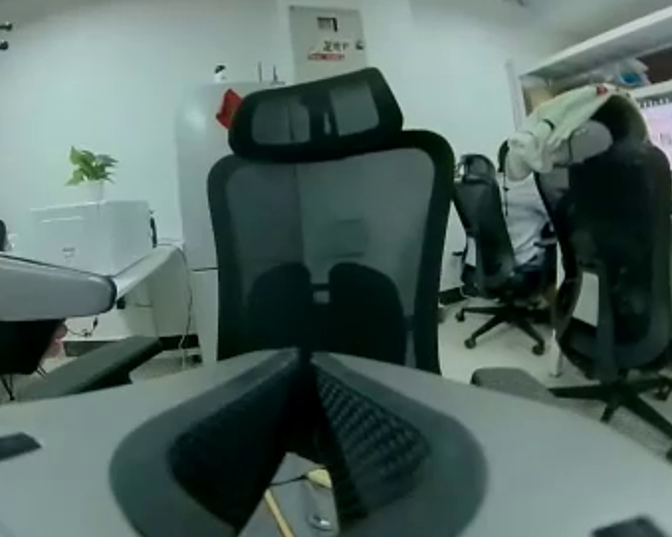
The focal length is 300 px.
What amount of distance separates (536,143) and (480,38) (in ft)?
6.779

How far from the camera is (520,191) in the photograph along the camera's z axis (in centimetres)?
145.2

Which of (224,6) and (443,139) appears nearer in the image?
(443,139)

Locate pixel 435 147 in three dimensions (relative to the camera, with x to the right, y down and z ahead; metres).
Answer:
(0.187, -0.216, 0.510)

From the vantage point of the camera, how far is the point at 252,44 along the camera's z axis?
4.928 ft

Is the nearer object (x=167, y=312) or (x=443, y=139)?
(x=443, y=139)

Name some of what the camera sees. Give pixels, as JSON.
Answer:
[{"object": "hanger", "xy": [282, 520]}]

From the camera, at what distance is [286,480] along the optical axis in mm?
452

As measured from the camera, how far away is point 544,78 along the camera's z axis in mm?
1973

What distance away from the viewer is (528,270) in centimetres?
148.5

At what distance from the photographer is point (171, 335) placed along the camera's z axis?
169.3 cm

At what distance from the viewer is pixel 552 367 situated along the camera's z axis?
4.371 ft

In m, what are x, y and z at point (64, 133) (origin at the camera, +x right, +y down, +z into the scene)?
(-1.707, -0.777, 1.307)

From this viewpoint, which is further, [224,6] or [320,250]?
[224,6]

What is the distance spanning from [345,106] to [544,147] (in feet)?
1.679

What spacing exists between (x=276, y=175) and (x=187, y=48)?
162.2 centimetres

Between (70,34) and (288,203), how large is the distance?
7.173ft

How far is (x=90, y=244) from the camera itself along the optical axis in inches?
29.79
